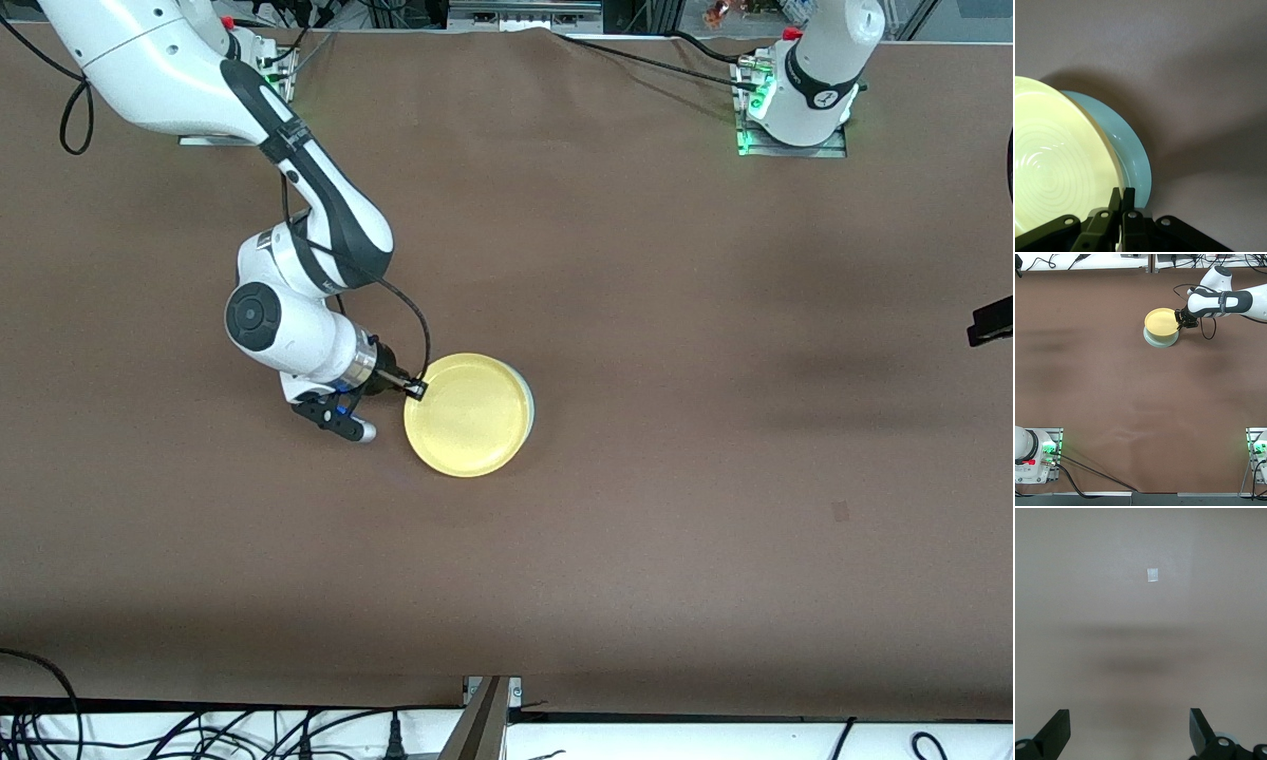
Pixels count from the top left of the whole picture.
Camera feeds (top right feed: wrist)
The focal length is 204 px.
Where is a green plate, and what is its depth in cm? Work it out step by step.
Location: (1129, 151)
Opposite edges: (1087, 95), (1150, 192)
Size in pixels = √((1150 - 1087)² + (192 - 95)²) = 116 px
Physical size ≈ 11.9 cm
Depth = focal length · physical size / size in pixels = 204 · 11.9 / 116 = 20.9 cm
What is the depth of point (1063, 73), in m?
0.202
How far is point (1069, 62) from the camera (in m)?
0.196
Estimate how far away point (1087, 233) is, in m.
0.096
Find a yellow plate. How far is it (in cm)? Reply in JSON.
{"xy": [1038, 157], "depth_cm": 19.0}
